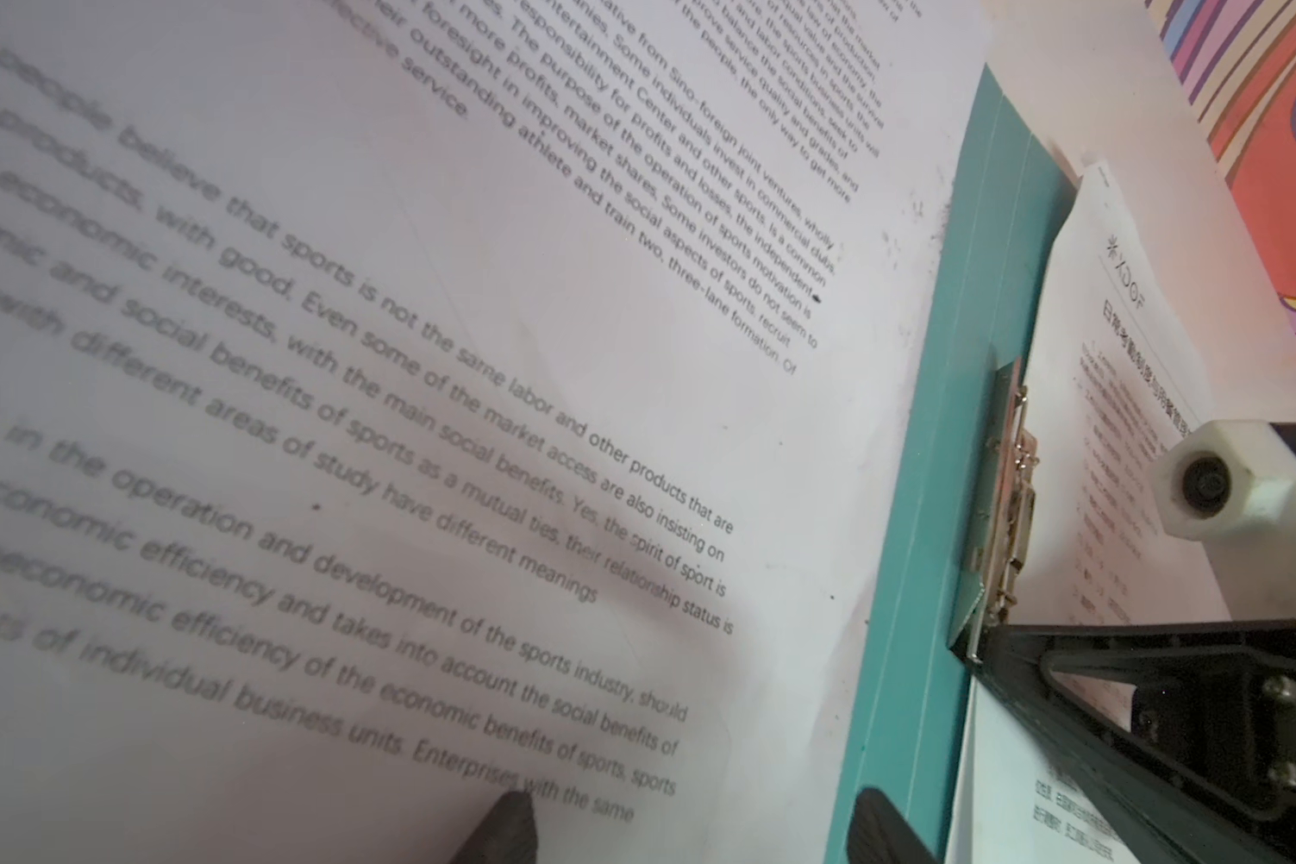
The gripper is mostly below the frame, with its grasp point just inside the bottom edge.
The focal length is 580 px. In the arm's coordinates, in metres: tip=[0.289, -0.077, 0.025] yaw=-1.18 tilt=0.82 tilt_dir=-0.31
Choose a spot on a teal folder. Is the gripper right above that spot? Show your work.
Teal folder: pixel (1012, 192)
Spot straight below the gripper: (623, 804)
Error right in the image ≈ 0.164 m
Error up in the image ≈ 0.174 m
Image right, in the arm's axes = (cos(yaw), sin(yaw)) = (cos(-1.18), sin(-1.18)) = (0.381, -0.925)
Image up, in the arm's axes = (-sin(yaw), cos(yaw)) = (0.925, 0.381)
Move = error right · image right + error up · image up = 0.164 · (0.381, -0.925) + 0.174 · (0.925, 0.381) = (0.223, -0.085) m
Goal = tip + move = (0.289, -0.077) + (0.223, -0.085) = (0.512, -0.162) m
Length of the move = √(0.223² + (-0.085)²) = 0.239 m
Lined up (within 0.02 m)? 0.239 ≥ 0.02, so no
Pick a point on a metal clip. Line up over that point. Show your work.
Metal clip: pixel (1000, 519)
Spot straight below the gripper: (623, 804)
Error right in the image ≈ 0.128 m
Error up in the image ≈ 0.056 m
Image right, in the arm's axes = (cos(yaw), sin(yaw)) = (cos(-1.18), sin(-1.18)) = (0.381, -0.925)
Image up, in the arm's axes = (-sin(yaw), cos(yaw)) = (0.925, 0.381)
Move = error right · image right + error up · image up = 0.128 · (0.381, -0.925) + 0.056 · (0.925, 0.381) = (0.101, -0.097) m
Goal = tip + move = (0.289, -0.077) + (0.101, -0.097) = (0.390, -0.174) m
Length of the move = √(0.101² + (-0.097)²) = 0.140 m
Already lined up (within 0.02 m)? 0.140 ≥ 0.02, so no
